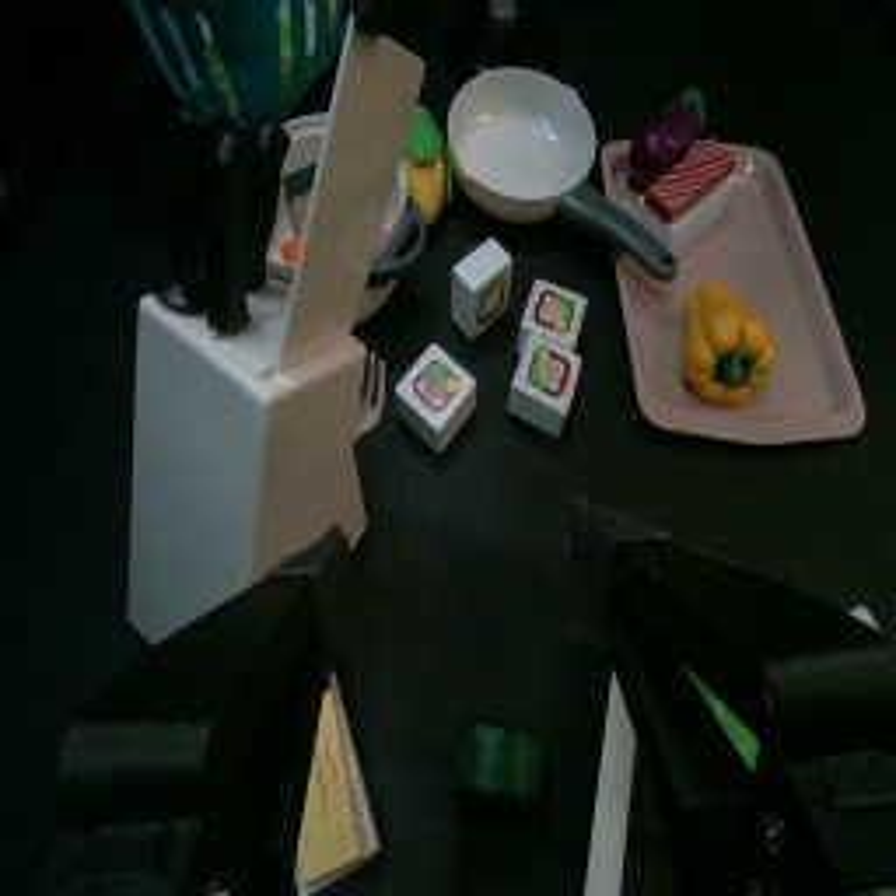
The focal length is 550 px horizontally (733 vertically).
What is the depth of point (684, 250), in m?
0.42
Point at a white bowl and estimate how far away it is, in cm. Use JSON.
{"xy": [519, 138], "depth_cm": 45.5}
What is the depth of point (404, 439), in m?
0.34
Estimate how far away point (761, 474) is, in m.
0.34
